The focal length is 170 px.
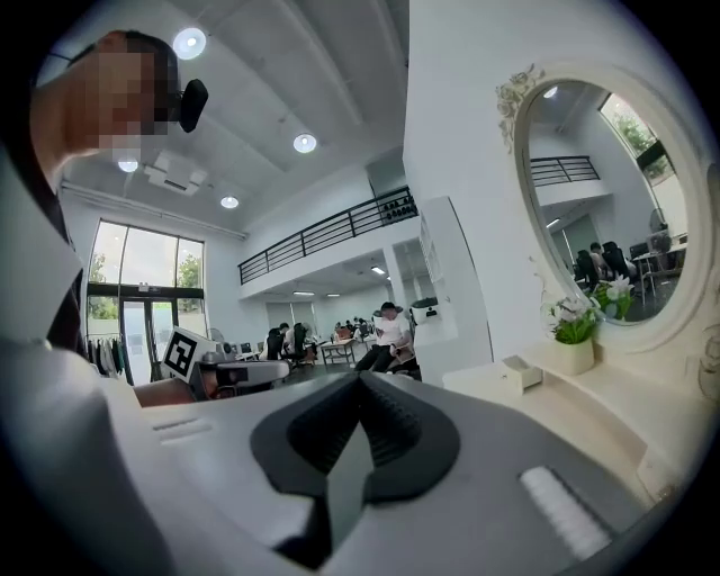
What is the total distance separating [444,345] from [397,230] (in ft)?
9.610

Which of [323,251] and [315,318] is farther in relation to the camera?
[315,318]

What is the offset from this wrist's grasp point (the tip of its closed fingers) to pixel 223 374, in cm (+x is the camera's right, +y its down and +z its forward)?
(-17.9, 6.5, 7.4)

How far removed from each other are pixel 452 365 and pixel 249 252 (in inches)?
251.27

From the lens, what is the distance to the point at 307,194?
4.629m

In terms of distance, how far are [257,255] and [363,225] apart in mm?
3638

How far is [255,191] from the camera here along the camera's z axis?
452.4cm

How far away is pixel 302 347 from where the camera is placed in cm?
372.4

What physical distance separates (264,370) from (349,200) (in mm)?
4722

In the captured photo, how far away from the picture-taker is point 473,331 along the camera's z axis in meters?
1.157

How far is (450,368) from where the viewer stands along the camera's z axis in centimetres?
122.1

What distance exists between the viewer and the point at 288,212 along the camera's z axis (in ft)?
15.756

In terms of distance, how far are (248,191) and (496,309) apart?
6.483 metres

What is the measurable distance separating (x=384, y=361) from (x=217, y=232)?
21.534 ft

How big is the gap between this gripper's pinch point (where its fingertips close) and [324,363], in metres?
4.500

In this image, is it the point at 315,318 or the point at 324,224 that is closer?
the point at 324,224

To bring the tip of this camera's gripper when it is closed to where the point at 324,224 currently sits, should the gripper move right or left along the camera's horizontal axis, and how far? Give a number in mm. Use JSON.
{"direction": "left", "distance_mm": 929}

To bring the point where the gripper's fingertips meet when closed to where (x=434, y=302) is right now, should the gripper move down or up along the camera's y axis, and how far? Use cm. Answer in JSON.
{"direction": "down", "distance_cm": 17.3}

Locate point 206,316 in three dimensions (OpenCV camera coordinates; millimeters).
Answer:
(-4617, 877, 4068)

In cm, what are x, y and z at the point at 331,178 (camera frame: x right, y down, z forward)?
(-81.7, -321.7, 444.1)

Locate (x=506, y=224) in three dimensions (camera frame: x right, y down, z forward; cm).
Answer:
(65.3, -28.0, 58.4)

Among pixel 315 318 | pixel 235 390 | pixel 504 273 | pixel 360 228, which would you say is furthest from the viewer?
pixel 315 318

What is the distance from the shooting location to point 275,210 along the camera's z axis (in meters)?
5.017

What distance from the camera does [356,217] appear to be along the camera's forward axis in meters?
4.130

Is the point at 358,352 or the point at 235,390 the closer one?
the point at 235,390

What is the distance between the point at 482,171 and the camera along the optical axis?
0.602 m

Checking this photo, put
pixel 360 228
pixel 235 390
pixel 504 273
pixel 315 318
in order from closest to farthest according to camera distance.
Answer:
pixel 235 390
pixel 504 273
pixel 360 228
pixel 315 318
